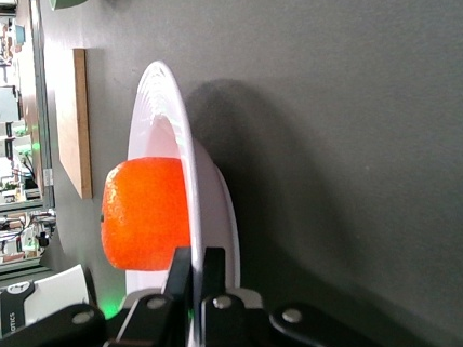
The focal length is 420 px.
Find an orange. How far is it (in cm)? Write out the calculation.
Pixel: (144, 199)
Opposite edges: (146, 158), (146, 269)
Size in pixels = 269 - 158 = 111 px
True size ~ 5.7 cm
Depth = focal length * true size / size in pixels = 420 * 5.7 / 111 = 21.6 cm
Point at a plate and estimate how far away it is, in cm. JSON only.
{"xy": [161, 131], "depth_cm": 25.1}
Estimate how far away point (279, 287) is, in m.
0.197
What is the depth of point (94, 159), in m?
0.614
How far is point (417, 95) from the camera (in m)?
0.126
